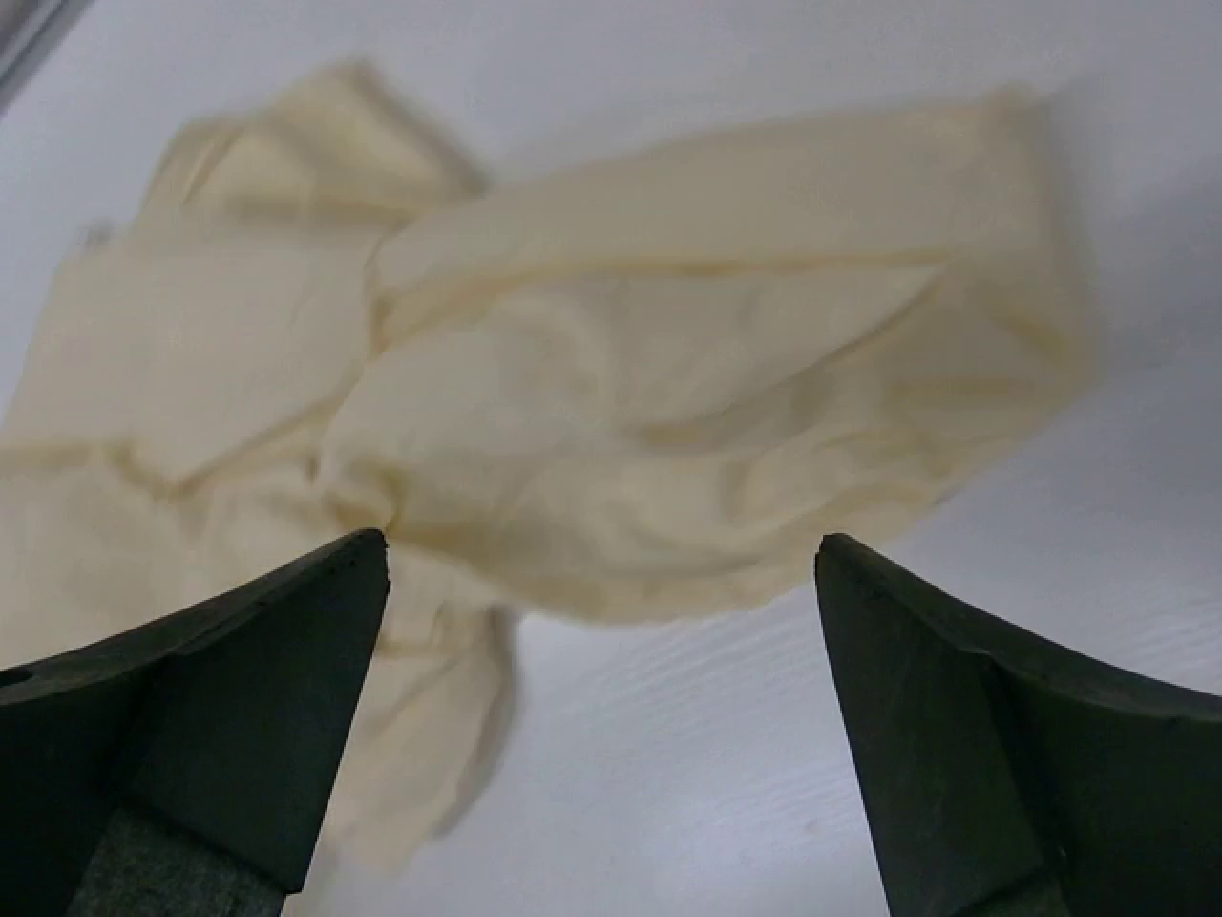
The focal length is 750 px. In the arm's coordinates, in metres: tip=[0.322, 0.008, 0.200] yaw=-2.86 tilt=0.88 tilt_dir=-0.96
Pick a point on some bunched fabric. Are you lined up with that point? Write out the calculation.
Bunched fabric: pixel (631, 421)
Going straight down, the gripper lands at: (774, 476)
Error right in the picture ≈ -0.064 m
Error up in the picture ≈ 0.023 m
Picture right, in the arm's axes = (cos(yaw), sin(yaw)) = (cos(-2.86), sin(-2.86)) = (-0.961, -0.278)
Picture up, in the arm's axes = (-sin(yaw), cos(yaw)) = (0.278, -0.961)
Move = error right × picture right + error up × picture up = -0.064 × (-0.961, -0.278) + 0.023 × (0.278, -0.961) = (0.068, -0.004) m
New position = tip + move = (0.322, 0.008) + (0.068, -0.004) = (0.390, 0.004) m
Length of the move = √(0.068² + (-0.004)²) = 0.068 m
Lined up (within 0.02 m)? 0.068 ≥ 0.02, so no
